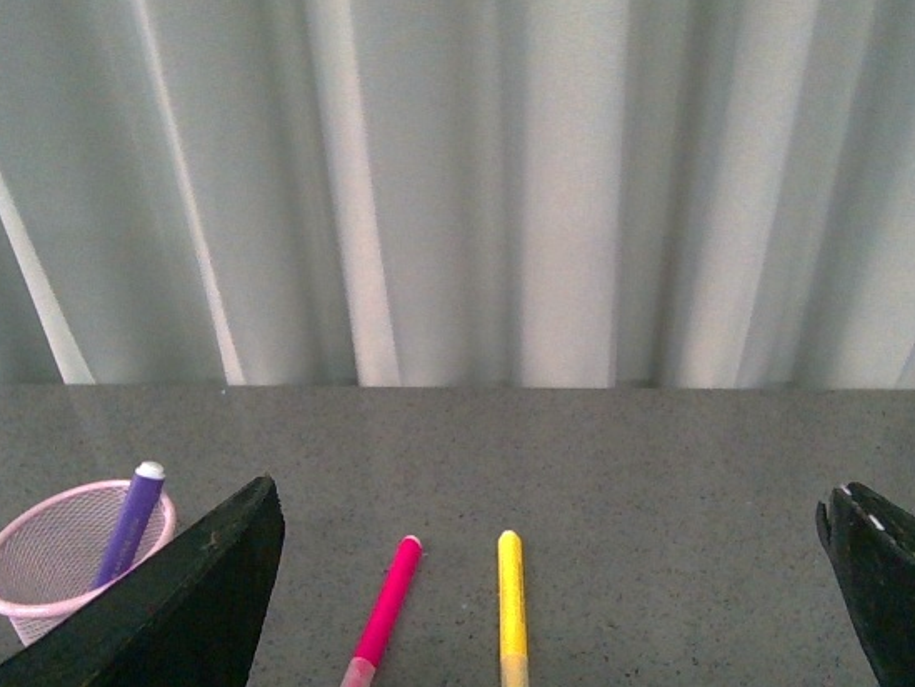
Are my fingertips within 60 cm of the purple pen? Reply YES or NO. YES
